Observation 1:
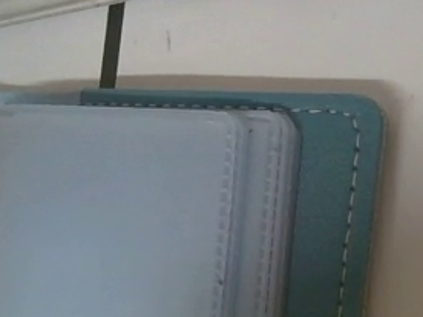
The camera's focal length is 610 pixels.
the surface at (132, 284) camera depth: 9.9 cm
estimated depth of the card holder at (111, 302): 10.1 cm
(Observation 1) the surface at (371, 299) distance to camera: 9.2 cm
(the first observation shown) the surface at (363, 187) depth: 8.9 cm
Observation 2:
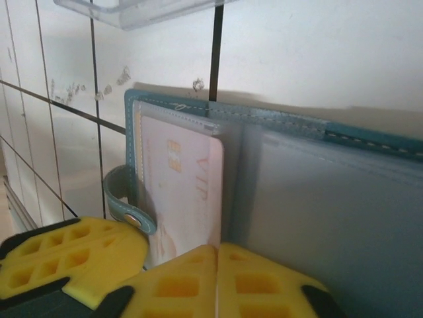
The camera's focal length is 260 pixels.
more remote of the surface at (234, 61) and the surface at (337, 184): the surface at (234, 61)
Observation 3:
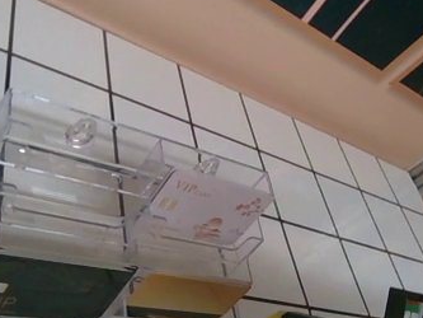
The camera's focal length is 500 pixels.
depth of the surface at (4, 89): 40.0 cm
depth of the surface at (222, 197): 34.4 cm
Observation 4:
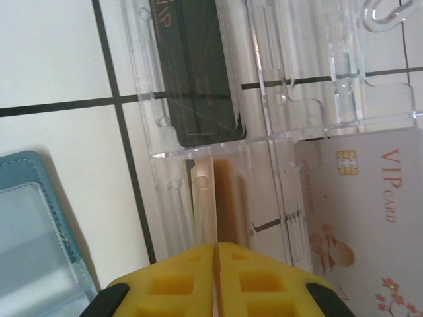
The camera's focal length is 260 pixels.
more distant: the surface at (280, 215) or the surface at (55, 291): the surface at (280, 215)
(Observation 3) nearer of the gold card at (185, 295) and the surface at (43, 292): the surface at (43, 292)
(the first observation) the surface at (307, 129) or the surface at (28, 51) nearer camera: the surface at (307, 129)
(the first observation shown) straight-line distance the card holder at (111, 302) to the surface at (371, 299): 4.3 cm
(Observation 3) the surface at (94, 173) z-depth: 40.8 cm
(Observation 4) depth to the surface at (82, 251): 13.3 cm
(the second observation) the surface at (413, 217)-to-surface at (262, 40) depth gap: 2.6 cm
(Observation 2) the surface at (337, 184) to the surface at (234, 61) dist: 5.1 cm
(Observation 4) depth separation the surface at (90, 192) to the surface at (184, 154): 2.3 cm
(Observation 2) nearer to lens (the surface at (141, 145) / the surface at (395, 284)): the surface at (395, 284)
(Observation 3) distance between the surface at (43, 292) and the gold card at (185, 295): 9.8 cm
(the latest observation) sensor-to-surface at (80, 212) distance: 13.3 cm
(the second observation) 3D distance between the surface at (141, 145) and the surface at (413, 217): 10.3 cm
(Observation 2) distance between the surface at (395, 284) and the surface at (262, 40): 7.4 cm
